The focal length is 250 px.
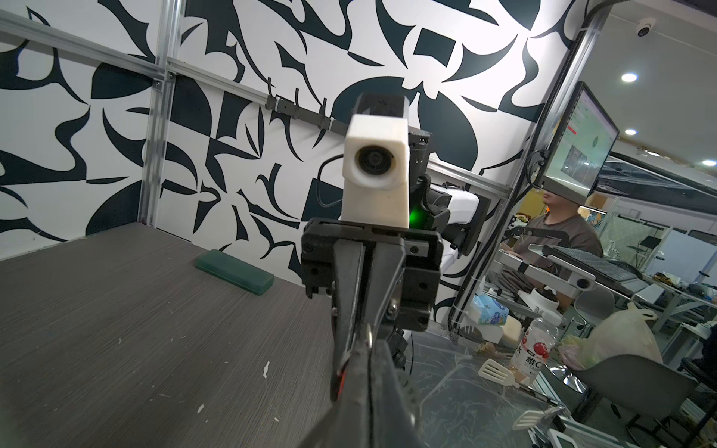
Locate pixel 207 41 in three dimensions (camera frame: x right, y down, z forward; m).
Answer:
(-0.444, -0.445, 0.690)

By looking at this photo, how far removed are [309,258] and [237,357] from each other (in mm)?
429

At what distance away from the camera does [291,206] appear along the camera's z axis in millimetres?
771

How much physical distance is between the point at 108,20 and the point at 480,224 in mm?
904

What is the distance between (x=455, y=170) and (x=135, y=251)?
854 mm

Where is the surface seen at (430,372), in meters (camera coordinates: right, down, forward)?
(0.151, 0.358, 0.607)

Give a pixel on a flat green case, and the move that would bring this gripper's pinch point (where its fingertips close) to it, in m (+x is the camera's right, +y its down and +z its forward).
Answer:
(234, 271), offset (-0.348, 0.090, 0.561)

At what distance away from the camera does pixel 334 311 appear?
0.568 ft

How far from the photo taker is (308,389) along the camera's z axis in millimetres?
465

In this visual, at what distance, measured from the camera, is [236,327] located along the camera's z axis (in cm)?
53.4

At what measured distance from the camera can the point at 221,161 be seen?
0.757m

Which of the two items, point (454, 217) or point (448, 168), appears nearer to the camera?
point (454, 217)

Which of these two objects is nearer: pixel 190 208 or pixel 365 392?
pixel 365 392

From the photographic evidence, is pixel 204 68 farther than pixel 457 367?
Yes

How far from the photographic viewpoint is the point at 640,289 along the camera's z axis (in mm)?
478

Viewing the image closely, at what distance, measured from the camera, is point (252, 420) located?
390 millimetres

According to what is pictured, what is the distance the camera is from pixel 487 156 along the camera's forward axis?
700 millimetres

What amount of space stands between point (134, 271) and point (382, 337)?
27.00 inches
